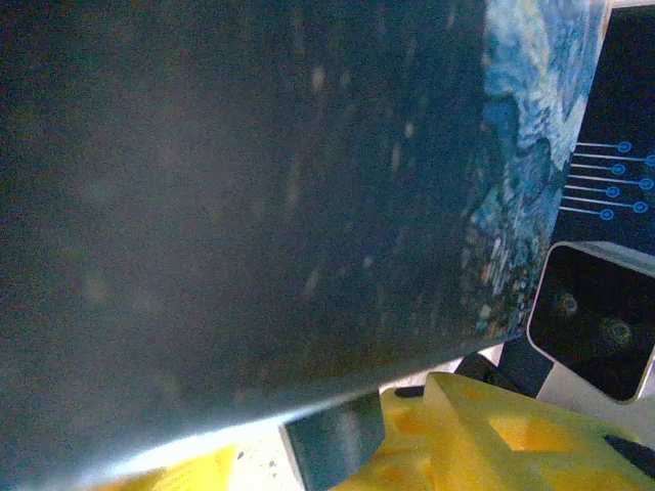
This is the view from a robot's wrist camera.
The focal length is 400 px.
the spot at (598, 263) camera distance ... 12.9 cm
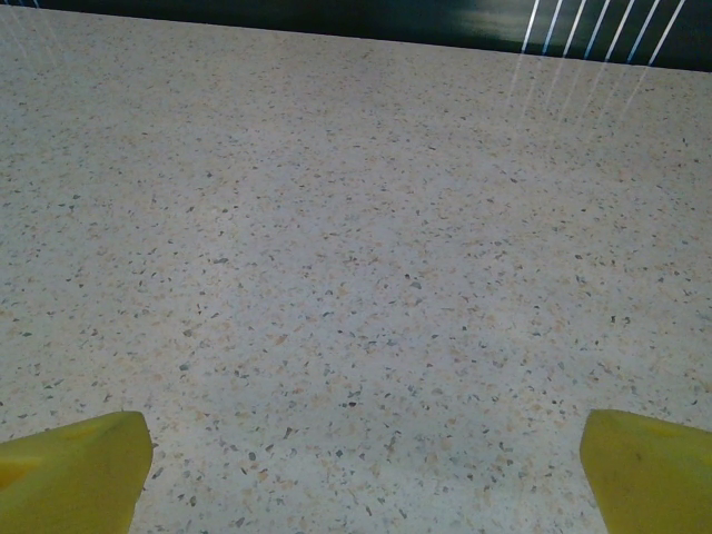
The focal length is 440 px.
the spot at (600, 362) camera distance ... 19.2 cm
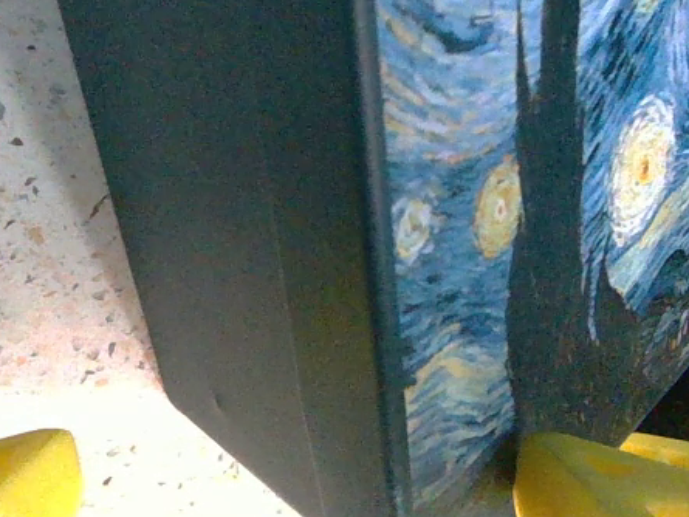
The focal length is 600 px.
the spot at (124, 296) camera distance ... 12.2 cm
